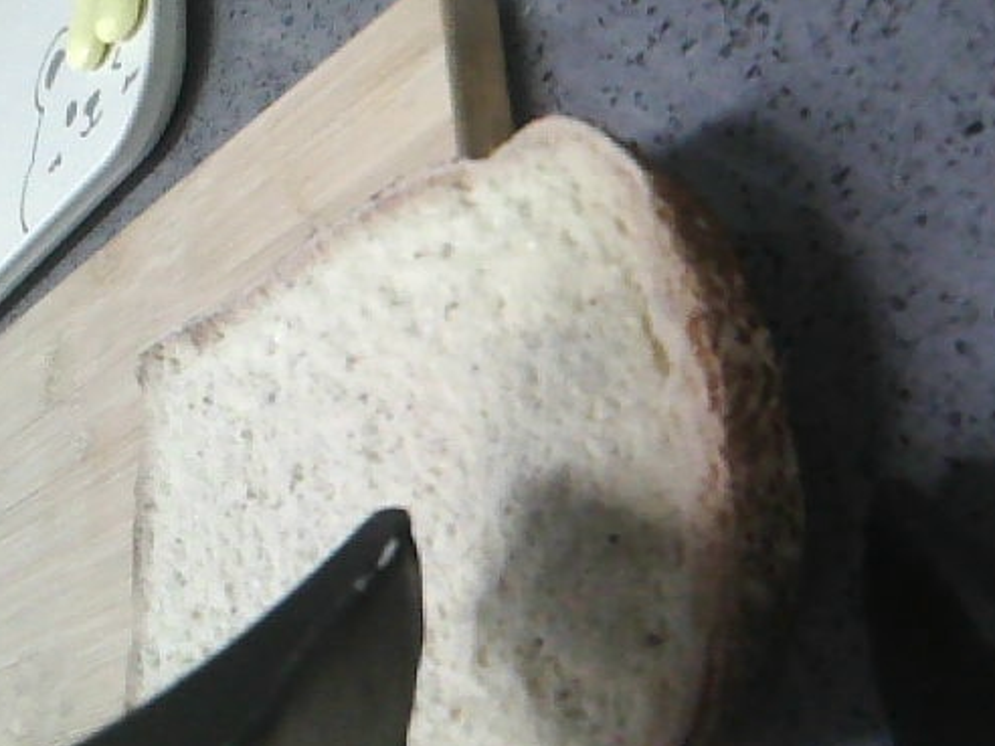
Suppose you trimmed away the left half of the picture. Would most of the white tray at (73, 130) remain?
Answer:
no
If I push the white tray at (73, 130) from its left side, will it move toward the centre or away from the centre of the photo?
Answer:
toward the centre
